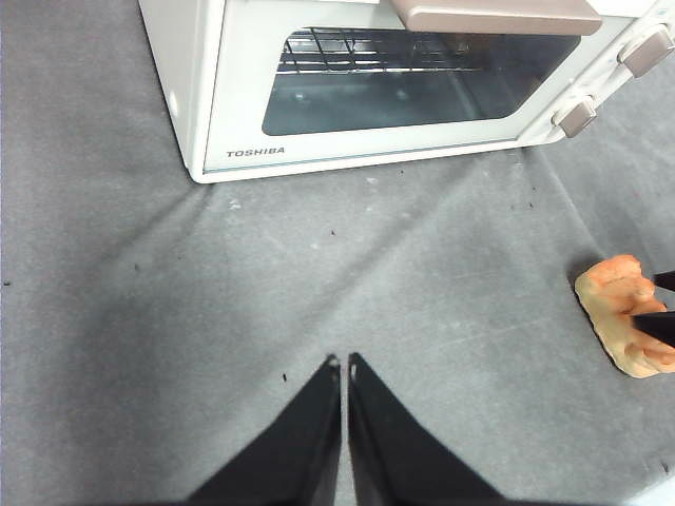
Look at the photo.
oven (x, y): <402, 84>
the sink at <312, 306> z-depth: No sink in view
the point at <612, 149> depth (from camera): 568 millimetres
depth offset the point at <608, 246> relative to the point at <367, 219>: 89 millimetres
